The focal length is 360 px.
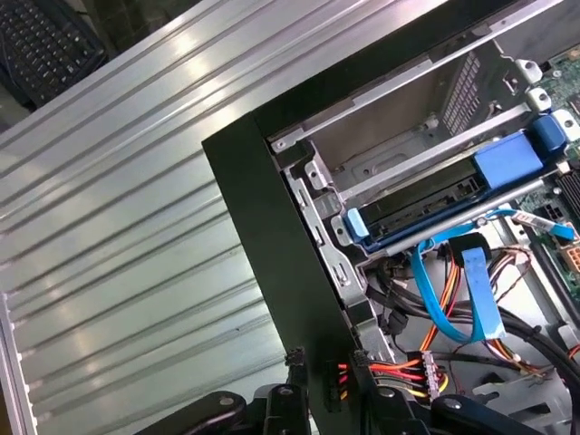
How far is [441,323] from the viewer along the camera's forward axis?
0.694ft

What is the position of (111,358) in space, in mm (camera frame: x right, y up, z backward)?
(-209, -159, -414)

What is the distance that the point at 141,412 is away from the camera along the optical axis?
396 millimetres

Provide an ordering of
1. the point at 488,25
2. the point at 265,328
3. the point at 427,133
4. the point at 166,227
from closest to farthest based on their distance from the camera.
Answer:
the point at 488,25 < the point at 427,133 < the point at 265,328 < the point at 166,227

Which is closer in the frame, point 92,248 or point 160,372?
point 160,372

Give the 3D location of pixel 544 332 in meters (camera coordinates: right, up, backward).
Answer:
(0.216, -0.094, -0.301)

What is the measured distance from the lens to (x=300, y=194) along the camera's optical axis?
0.652 feet

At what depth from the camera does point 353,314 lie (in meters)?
0.18

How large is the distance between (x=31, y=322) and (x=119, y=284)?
0.450 ft

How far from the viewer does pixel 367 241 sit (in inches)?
8.08

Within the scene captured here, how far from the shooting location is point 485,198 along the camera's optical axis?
0.19 metres

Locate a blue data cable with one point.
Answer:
[476,290]

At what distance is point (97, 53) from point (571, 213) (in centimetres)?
66.6

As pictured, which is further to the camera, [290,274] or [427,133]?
[427,133]

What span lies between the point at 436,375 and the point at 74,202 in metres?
0.45

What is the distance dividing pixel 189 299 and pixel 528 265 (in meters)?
0.34

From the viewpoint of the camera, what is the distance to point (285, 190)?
196mm

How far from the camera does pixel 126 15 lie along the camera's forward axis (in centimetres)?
86.7
